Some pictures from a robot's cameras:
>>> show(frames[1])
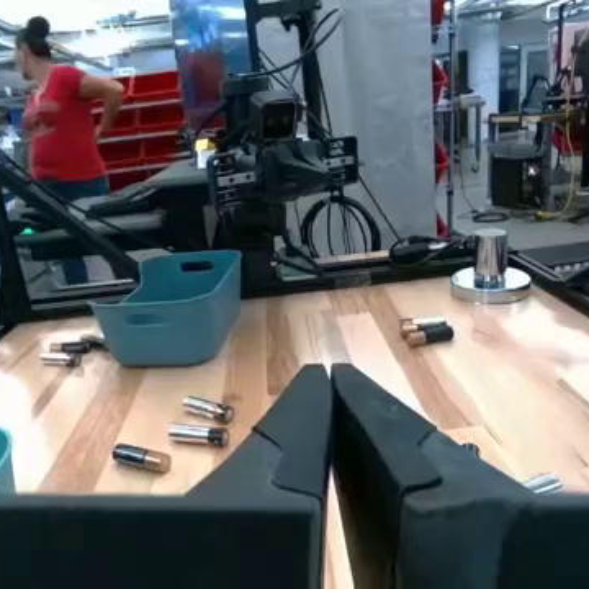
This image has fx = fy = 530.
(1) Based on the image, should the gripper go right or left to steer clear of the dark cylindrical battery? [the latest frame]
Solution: right
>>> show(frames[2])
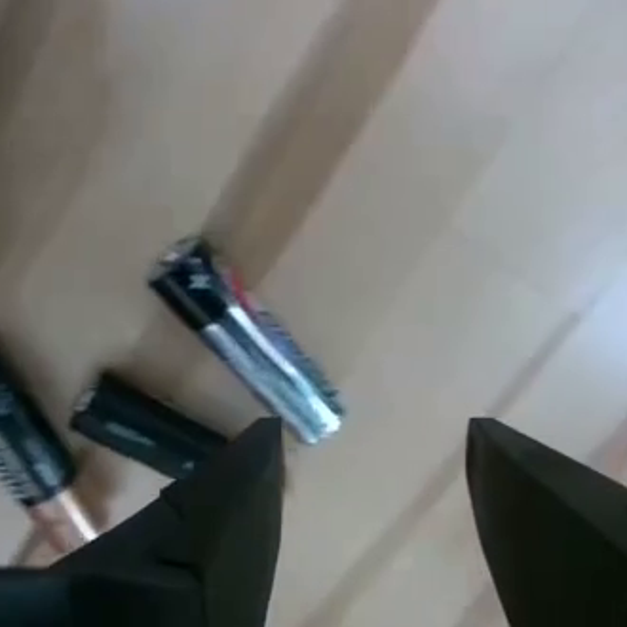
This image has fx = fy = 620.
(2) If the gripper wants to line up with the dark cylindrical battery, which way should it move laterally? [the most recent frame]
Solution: left
